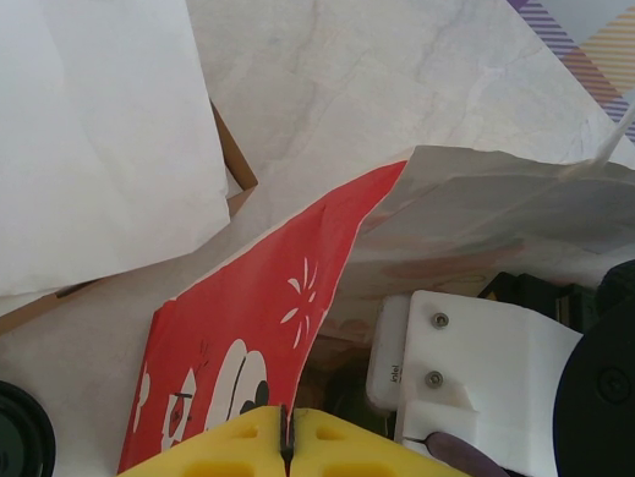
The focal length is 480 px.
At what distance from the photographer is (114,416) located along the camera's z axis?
0.964 ft

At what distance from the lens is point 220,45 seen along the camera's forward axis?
413mm

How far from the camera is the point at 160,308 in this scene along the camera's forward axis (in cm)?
30.3

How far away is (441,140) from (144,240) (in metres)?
0.319

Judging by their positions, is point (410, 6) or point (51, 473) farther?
point (410, 6)

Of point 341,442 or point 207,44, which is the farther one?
point 207,44

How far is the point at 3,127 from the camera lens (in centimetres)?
27.5

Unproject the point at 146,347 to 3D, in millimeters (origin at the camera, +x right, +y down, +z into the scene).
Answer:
(-112, 72, 305)

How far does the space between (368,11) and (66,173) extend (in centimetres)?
35.4

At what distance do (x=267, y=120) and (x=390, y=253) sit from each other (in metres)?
0.273

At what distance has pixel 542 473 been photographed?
0.142 meters

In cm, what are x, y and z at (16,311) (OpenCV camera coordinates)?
(-16.9, 4.1, 25.7)

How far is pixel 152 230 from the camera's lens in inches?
11.25

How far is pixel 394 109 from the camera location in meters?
0.474

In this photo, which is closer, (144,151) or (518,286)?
(518,286)

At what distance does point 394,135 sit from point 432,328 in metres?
0.331

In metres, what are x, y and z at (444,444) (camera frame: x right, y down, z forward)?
(0.037, 0.060, 0.140)

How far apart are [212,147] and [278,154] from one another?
106mm

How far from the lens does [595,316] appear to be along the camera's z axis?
173 millimetres

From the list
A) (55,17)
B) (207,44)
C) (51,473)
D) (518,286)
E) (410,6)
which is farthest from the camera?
(410,6)

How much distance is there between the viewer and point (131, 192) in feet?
0.957

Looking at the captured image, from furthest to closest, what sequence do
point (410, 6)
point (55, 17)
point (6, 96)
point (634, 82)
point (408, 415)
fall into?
point (634, 82) > point (410, 6) > point (55, 17) > point (6, 96) > point (408, 415)

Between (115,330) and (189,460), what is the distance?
26.9 centimetres
